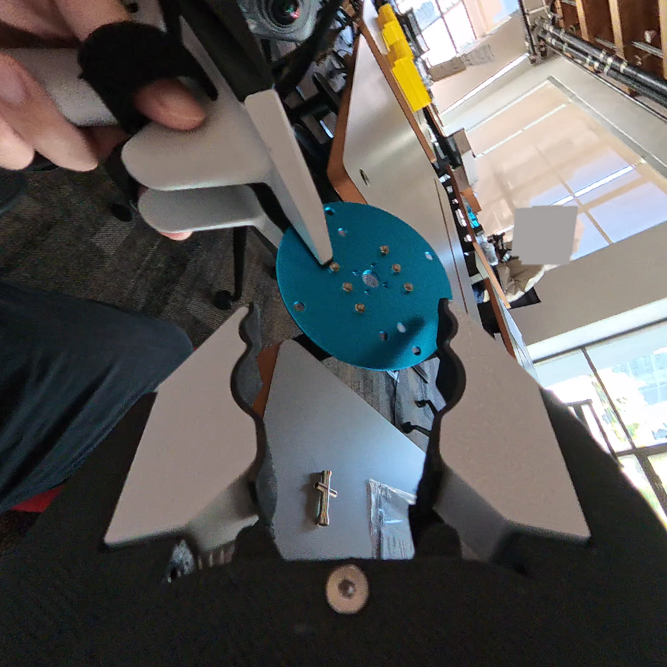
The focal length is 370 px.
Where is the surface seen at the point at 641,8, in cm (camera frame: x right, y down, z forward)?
(387.0, -406.9, 435.9)

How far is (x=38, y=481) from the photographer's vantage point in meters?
0.334

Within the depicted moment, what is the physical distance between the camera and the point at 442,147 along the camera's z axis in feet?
11.306

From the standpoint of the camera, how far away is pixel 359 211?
164mm

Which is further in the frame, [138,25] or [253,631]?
[138,25]

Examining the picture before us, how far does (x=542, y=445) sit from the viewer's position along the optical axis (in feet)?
0.239

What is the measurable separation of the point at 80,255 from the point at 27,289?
75.4 centimetres

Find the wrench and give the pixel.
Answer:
(324, 497)

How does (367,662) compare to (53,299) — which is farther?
(53,299)

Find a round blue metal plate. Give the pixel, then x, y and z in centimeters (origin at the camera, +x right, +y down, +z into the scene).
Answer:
(366,304), at (1.4, -1.2, 14.9)

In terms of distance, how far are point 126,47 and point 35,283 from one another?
97.6 centimetres

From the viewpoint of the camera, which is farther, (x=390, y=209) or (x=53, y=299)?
(x=390, y=209)

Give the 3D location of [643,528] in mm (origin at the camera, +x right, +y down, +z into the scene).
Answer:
(52, 33, 58)

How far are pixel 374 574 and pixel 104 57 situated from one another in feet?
0.521

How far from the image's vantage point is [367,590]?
0.165ft

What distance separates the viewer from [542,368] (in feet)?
13.158

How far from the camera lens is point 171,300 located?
1168mm

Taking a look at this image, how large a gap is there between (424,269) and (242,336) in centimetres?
9.1

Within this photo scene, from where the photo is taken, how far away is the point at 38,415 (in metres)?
0.317
